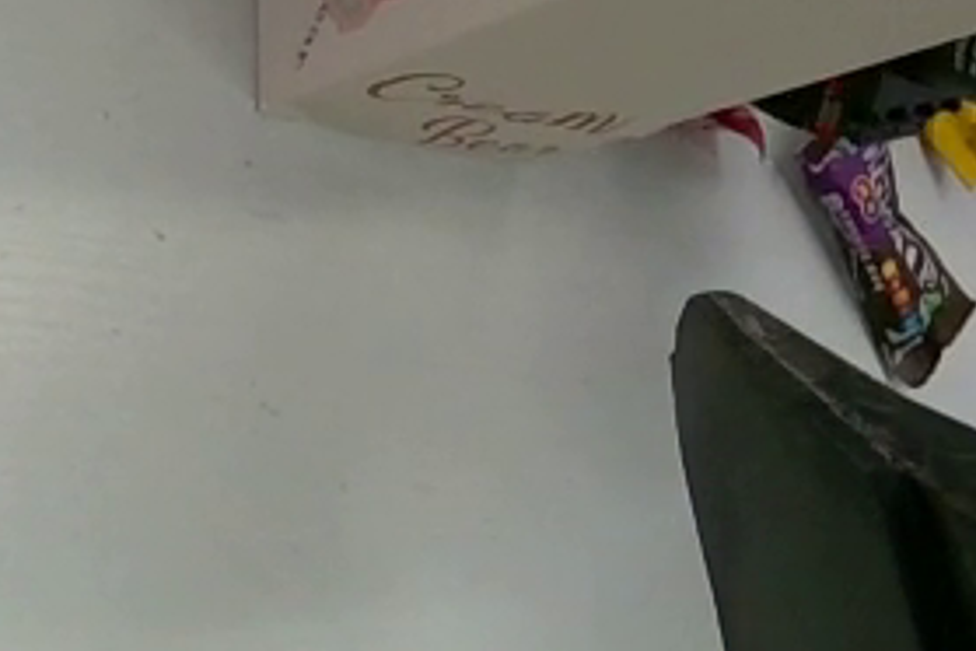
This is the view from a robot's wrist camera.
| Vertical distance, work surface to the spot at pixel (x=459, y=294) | 0 cm |
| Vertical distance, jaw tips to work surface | 19 cm |
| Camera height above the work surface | 30 cm |
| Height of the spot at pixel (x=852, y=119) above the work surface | 9 cm |
